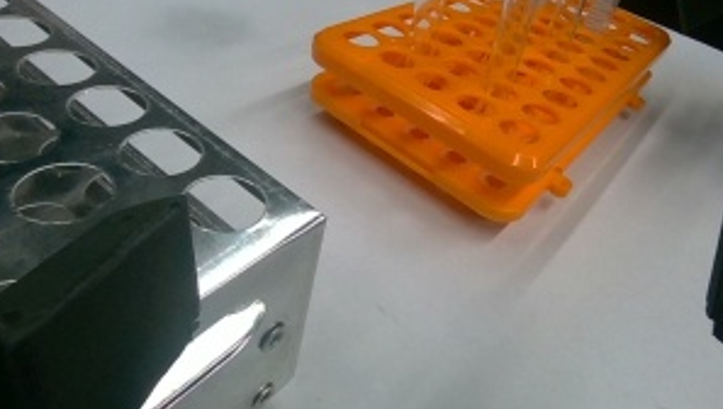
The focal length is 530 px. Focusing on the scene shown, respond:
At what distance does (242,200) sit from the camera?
0.23m

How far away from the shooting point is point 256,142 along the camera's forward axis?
25.9 cm

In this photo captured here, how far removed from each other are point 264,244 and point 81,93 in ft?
0.23

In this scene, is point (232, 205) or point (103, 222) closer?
point (103, 222)

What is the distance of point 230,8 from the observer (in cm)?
35.4

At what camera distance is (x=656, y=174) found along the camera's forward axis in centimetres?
30.3

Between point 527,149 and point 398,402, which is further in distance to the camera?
point 527,149

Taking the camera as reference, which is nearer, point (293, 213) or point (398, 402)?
point (293, 213)

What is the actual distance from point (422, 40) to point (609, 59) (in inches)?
4.75

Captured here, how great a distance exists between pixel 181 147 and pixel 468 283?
14.2cm

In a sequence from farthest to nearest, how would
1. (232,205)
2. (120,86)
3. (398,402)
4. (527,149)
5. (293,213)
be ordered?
(232,205), (527,149), (398,402), (120,86), (293,213)

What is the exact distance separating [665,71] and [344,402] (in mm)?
395

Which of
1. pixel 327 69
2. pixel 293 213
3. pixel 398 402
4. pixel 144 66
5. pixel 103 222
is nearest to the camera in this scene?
pixel 103 222

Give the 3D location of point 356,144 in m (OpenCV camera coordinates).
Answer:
(-0.002, -0.031, 0.272)

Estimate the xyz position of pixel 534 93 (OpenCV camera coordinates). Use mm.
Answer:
(82, -53, 244)

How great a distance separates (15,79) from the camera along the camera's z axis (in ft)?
0.47

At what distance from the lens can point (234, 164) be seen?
135 mm

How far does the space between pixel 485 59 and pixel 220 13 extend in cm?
18.3

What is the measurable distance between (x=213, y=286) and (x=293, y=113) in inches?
7.32

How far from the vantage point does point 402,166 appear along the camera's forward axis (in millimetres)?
265

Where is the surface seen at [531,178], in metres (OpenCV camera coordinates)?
(0.068, -0.010, 0.206)

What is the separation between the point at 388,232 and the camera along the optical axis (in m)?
0.23

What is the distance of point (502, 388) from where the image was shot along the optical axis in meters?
0.18
